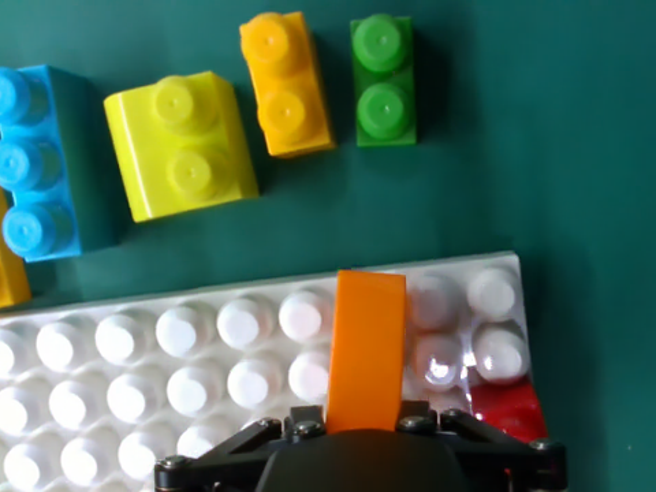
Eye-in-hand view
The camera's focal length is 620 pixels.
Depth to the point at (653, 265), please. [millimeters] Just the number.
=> 326
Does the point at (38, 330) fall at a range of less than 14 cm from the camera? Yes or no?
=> no
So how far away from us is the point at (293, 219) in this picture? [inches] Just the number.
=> 13.7
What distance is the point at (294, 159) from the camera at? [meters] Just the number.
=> 0.344
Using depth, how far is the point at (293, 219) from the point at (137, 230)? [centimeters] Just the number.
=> 8.9
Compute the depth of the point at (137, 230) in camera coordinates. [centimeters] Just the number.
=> 35.9
